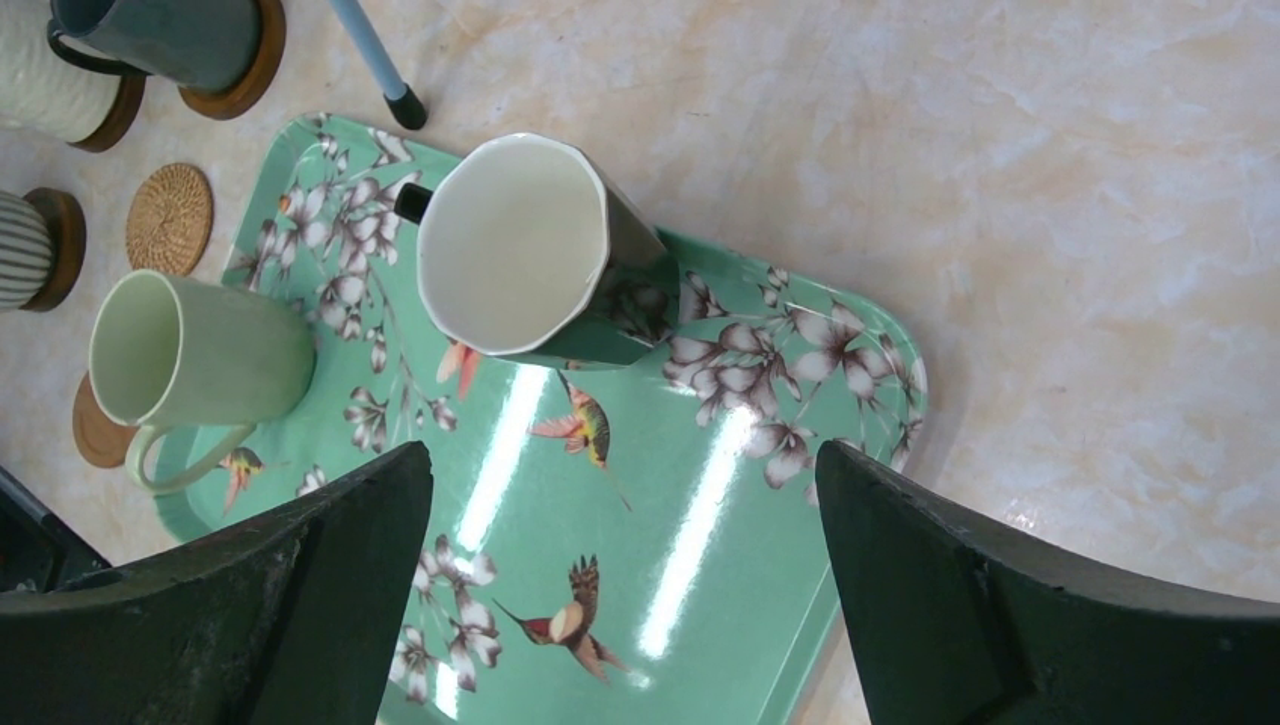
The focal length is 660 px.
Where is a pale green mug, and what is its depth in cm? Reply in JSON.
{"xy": [201, 354], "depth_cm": 35.3}
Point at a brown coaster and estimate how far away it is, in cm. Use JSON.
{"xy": [171, 212], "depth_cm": 50.2}
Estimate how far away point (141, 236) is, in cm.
51.4
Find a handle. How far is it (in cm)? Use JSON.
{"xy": [153, 431], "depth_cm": 36.5}
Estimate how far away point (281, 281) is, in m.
0.447
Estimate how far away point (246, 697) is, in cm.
7.4
